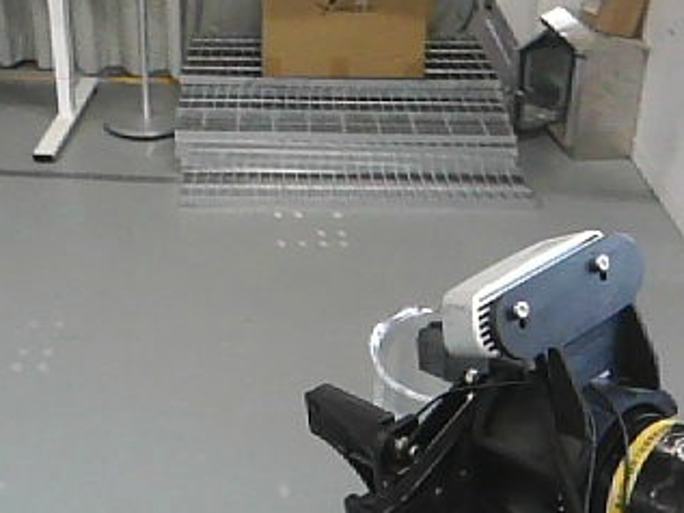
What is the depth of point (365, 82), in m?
3.182
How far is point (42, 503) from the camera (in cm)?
189.5
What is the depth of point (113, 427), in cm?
203.6
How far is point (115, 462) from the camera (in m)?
1.973
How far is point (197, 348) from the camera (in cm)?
227.7
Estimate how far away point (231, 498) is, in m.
1.905
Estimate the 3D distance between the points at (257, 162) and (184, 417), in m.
1.126
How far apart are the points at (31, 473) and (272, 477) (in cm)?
44.9
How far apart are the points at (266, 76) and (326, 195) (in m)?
0.443
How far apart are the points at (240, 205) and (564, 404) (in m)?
2.504
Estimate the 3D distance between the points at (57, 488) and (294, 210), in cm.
117.5
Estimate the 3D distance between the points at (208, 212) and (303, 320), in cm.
55.1
